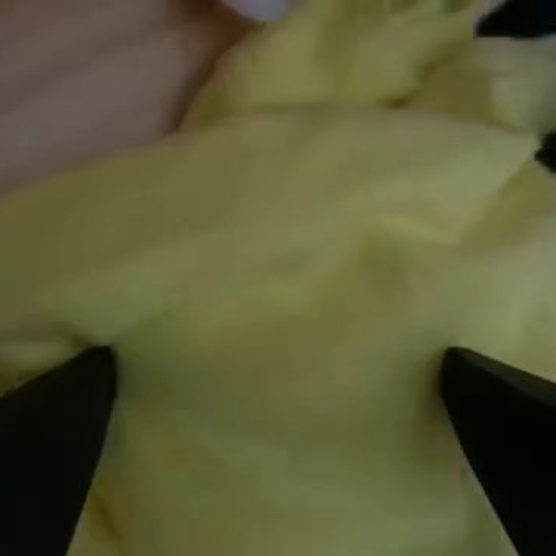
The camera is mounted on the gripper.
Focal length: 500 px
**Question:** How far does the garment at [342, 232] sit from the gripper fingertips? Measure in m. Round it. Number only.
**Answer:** 0.04

